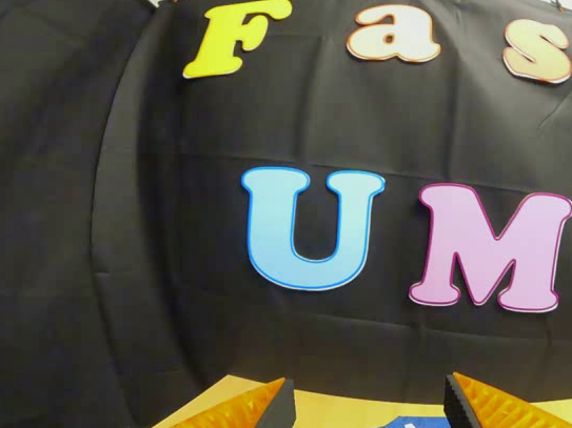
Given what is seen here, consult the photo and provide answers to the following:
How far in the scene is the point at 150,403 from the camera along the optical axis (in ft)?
2.847

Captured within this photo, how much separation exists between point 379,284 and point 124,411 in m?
0.915

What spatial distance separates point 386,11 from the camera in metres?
0.748

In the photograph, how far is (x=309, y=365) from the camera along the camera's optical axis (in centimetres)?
79.3

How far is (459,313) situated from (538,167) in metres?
0.432

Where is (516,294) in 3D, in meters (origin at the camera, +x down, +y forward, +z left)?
(0.204, 0.601, -0.507)

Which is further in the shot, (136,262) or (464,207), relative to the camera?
(136,262)

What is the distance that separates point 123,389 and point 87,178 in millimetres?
700

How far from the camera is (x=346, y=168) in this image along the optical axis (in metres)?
0.747

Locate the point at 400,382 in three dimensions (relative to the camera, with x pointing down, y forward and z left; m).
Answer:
(0.485, 0.714, -0.270)

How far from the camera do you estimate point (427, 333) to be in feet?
2.267

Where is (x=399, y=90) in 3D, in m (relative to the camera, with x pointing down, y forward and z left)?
(-0.341, 0.724, -0.254)

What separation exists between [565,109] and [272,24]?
0.827 meters

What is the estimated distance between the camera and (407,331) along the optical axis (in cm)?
70.8

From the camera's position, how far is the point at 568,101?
0.567 meters

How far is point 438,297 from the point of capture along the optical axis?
2.190 ft

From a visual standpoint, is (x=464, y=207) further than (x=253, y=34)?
No

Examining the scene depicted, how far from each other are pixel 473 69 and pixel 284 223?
2.043 ft

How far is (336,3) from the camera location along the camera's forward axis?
0.794 meters

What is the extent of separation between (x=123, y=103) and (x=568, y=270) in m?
1.293
